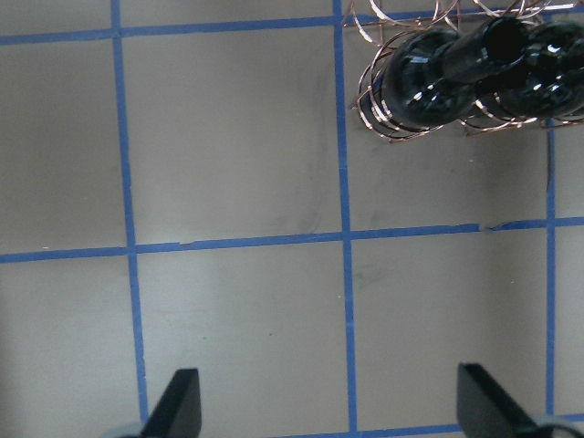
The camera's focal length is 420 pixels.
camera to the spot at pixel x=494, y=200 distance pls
482 millimeters
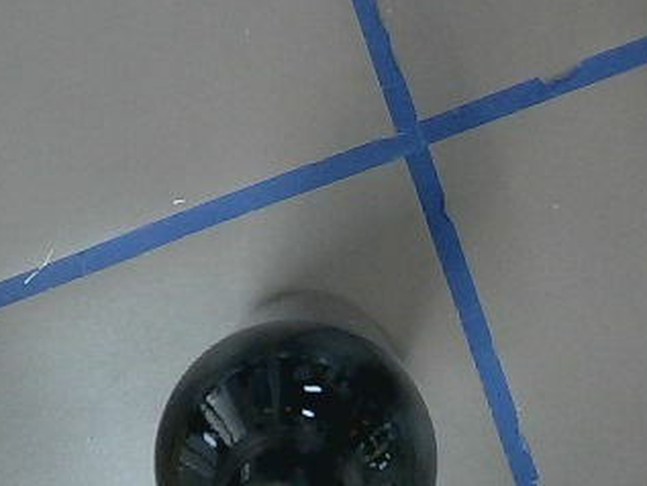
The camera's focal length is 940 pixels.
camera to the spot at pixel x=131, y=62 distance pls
381 millimeters
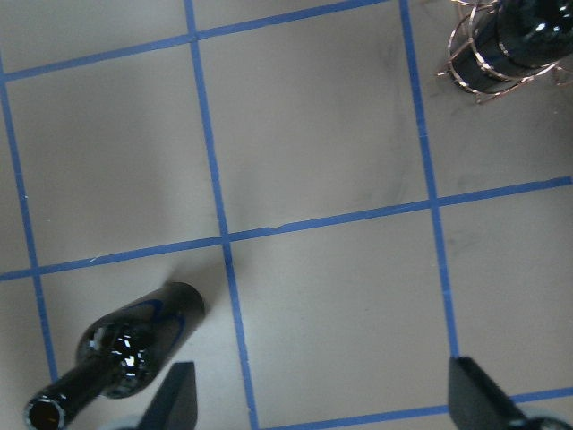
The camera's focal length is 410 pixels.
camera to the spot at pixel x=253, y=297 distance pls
489 millimeters
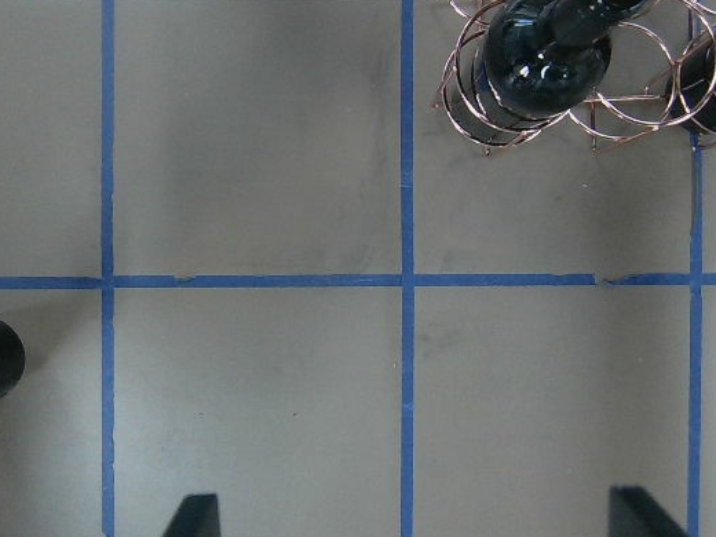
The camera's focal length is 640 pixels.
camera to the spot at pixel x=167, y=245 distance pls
518 millimeters
